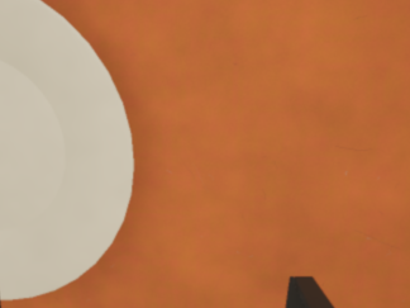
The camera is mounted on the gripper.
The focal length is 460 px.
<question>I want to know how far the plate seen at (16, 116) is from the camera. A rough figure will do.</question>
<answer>Approx. 25 centimeters</answer>
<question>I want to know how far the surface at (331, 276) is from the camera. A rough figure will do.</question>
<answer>Approx. 28 centimeters</answer>
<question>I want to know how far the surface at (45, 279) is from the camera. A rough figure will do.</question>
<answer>Approx. 27 centimeters</answer>
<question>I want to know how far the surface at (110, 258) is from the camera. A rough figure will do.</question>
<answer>Approx. 28 centimeters</answer>
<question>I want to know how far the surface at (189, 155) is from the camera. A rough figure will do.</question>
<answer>Approx. 26 centimeters</answer>
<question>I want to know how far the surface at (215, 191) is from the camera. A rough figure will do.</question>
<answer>Approx. 26 centimeters</answer>
